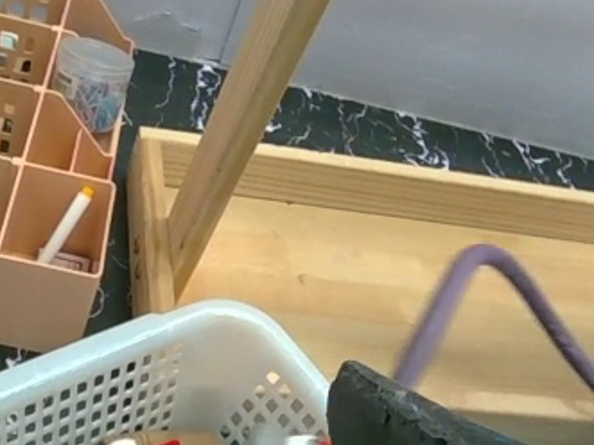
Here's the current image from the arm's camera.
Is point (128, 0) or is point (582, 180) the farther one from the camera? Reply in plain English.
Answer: Point (582, 180) is deeper.
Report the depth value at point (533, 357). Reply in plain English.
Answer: 65.5 centimetres, roughly.
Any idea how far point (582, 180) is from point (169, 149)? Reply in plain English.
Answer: Somewhere around 46.5 centimetres.
